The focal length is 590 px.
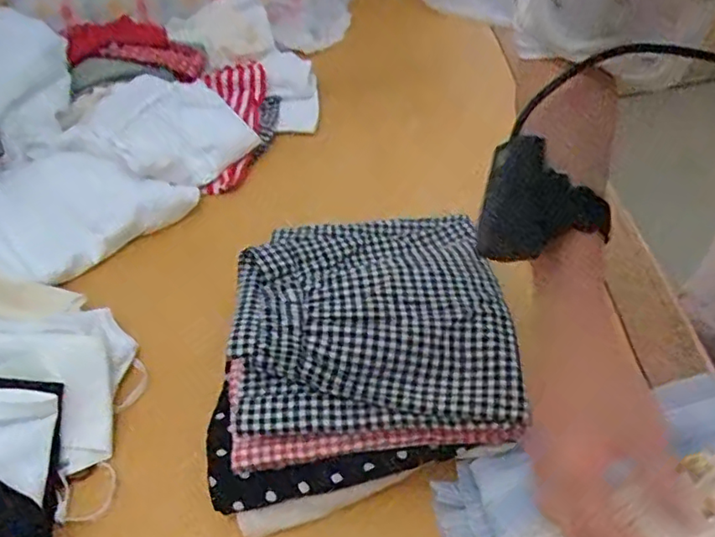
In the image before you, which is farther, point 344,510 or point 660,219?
point 660,219

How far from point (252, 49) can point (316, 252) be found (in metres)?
0.653

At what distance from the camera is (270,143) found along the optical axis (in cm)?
85.9

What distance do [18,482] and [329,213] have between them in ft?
2.130

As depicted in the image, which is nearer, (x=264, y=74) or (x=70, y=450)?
(x=70, y=450)

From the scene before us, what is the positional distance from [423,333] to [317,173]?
1.847ft

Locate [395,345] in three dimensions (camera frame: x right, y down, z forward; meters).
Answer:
(0.029, 0.058, 0.452)

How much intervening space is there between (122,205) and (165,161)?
87 mm

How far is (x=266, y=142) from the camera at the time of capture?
0.851 meters

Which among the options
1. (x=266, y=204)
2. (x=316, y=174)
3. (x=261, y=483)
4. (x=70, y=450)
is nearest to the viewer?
(x=261, y=483)

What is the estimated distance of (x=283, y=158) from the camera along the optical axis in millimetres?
893

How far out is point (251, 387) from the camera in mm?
460

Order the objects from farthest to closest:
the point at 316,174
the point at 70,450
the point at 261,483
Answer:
1. the point at 316,174
2. the point at 70,450
3. the point at 261,483

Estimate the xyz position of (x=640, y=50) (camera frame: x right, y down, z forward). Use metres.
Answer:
(0.165, -0.126, 0.345)

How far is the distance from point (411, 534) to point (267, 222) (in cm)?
55.2

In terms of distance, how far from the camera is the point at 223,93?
3.018 ft

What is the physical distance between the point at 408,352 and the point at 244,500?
0.559ft

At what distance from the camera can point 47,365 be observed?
1.714 ft

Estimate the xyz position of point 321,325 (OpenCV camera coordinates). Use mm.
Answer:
(-28, 44, 459)

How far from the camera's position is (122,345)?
57.8 centimetres

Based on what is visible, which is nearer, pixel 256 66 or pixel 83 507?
pixel 83 507

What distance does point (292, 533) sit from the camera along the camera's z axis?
1.514 feet

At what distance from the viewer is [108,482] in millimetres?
507
